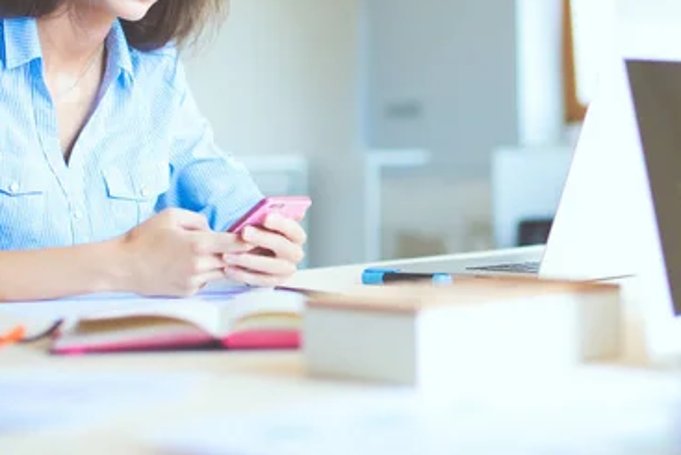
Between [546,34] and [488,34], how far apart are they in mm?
187

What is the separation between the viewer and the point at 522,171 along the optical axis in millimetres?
3531

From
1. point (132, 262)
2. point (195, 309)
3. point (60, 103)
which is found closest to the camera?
point (195, 309)

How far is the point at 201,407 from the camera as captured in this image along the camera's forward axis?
2.14 feet

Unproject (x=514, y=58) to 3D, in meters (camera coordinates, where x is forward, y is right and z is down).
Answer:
(3.65, 0.56, -0.54)

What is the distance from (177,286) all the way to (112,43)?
25.0 inches

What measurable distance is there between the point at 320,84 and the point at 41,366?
3477mm

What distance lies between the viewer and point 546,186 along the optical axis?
140 inches

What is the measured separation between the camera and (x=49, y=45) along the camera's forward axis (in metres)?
1.64

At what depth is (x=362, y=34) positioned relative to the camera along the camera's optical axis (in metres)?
4.25

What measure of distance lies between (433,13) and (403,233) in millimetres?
759

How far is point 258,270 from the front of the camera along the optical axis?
4.08ft

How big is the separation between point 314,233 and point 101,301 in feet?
9.80

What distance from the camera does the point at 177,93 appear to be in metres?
1.76

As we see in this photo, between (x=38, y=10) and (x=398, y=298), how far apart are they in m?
1.00

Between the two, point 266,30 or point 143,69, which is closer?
point 143,69

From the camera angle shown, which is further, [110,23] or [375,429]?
[110,23]

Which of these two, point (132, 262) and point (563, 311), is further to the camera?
point (132, 262)

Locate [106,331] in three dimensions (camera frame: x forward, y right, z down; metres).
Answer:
(0.89, -0.18, 0.08)

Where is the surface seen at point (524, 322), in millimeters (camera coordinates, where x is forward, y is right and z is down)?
(732, 117, 60)

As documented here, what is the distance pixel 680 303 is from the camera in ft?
2.64

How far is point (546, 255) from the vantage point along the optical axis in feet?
3.28

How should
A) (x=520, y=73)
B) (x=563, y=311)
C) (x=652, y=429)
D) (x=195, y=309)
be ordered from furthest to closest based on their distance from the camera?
(x=520, y=73) > (x=195, y=309) > (x=563, y=311) > (x=652, y=429)
